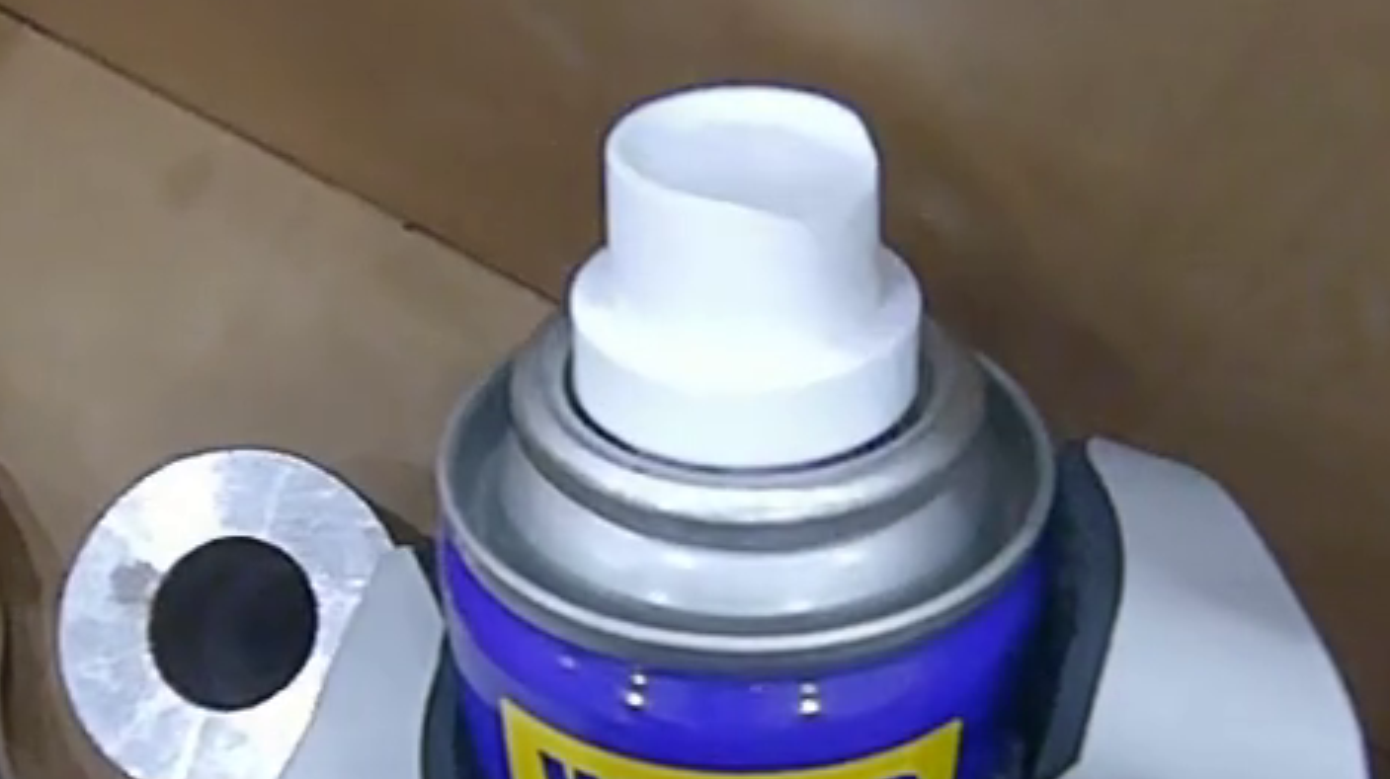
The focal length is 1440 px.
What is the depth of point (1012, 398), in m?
0.10
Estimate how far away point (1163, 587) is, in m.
0.09
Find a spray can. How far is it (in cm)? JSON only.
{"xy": [745, 525], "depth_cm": 8.4}
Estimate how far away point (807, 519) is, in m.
0.08
